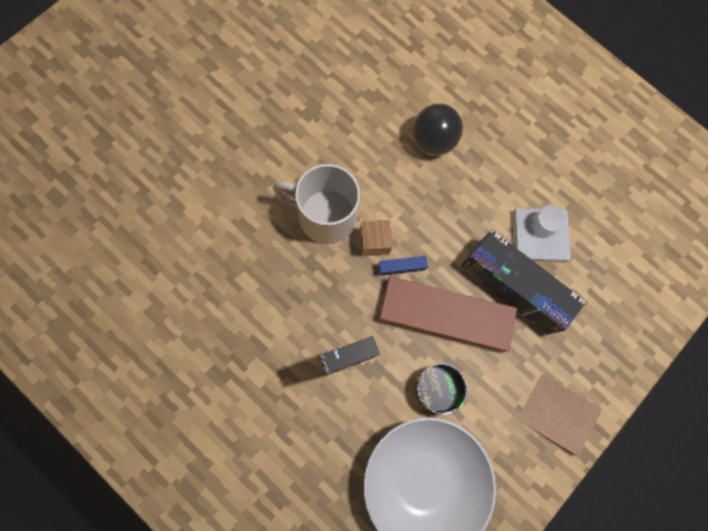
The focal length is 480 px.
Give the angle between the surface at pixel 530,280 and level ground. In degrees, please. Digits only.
0
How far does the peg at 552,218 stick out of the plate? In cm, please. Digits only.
3.3
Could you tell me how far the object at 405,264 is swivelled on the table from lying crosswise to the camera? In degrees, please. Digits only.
8
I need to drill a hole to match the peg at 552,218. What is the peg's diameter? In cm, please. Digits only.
3.8
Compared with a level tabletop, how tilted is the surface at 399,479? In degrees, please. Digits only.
3
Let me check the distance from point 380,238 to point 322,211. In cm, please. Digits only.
10.1
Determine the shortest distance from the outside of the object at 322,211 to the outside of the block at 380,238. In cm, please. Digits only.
0.9
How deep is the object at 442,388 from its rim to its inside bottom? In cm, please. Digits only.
2.8
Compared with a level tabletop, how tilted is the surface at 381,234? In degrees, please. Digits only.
0
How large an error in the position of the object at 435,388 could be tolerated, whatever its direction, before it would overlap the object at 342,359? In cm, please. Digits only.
6.6
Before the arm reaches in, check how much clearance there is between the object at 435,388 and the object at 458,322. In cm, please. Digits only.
3.9
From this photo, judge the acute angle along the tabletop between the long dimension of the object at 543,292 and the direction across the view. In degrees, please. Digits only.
39
